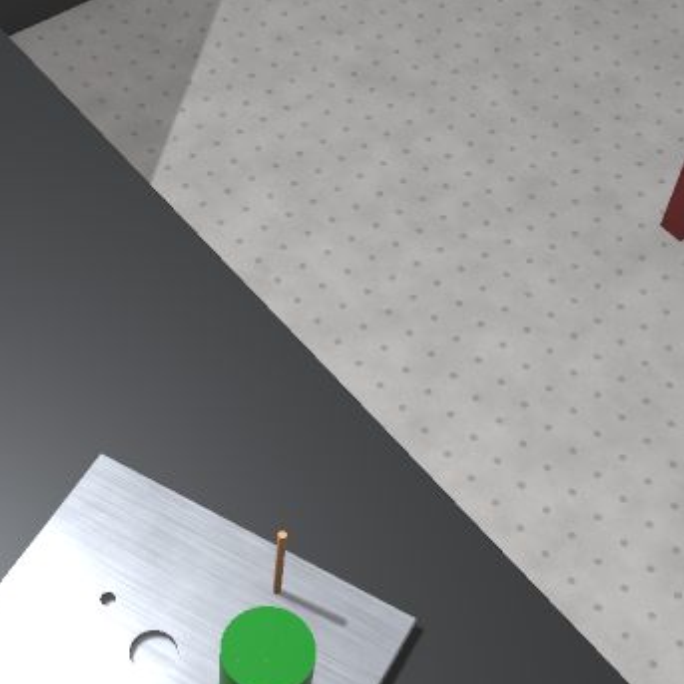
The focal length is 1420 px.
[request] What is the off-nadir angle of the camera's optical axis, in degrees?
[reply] 38
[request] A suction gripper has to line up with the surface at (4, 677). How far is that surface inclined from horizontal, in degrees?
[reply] 0
